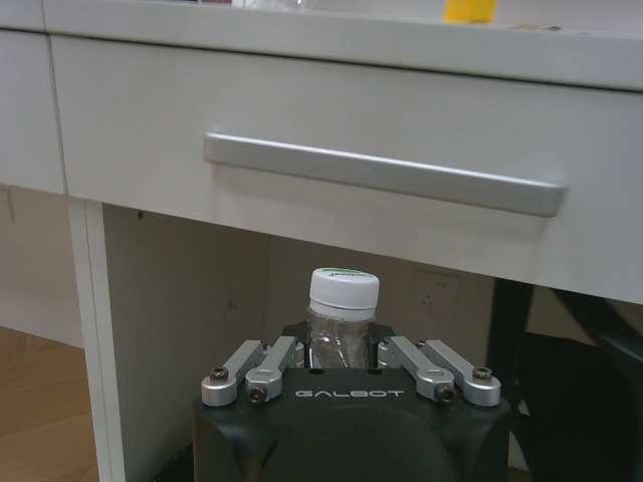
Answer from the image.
Which is at a greater distance from the camera, the spot at pixel 284,116 or the spot at pixel 418,326?

the spot at pixel 418,326

how far away is the spot at pixel 167,108 from the camera in this shot
Report lengths in millimeters.

272 millimeters

Give a pixel on a drawer handle, and its distance along the optical axis in millimeters. It may not be in the frame, in which case answer 'NOT_FOUND'.

382,174, 243 millimeters

